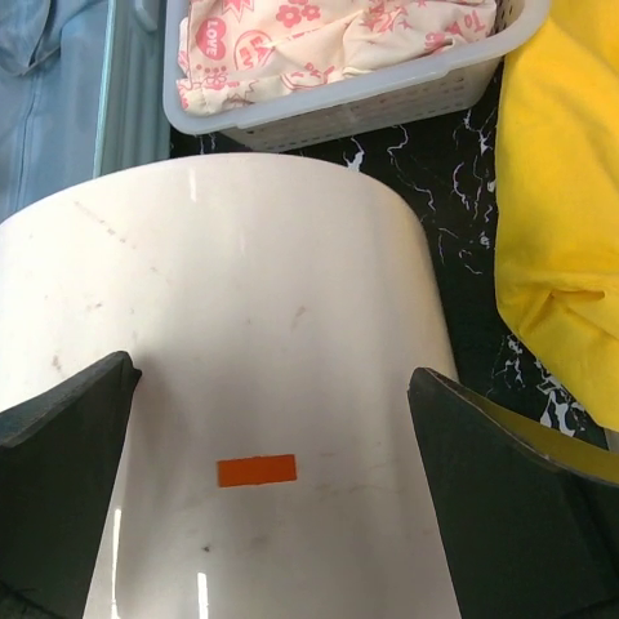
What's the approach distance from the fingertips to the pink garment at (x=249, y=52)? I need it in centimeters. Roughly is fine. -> ~30 centimeters
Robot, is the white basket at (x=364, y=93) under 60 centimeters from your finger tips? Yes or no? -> yes
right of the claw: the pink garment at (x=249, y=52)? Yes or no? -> no
